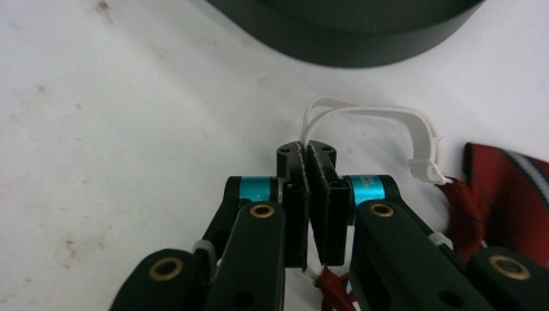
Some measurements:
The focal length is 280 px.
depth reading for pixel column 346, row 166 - 5.0 inches
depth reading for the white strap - 4.8 inches
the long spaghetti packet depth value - No long spaghetti packet in view
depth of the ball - No ball visible
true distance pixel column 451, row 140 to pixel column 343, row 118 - 2.0 inches
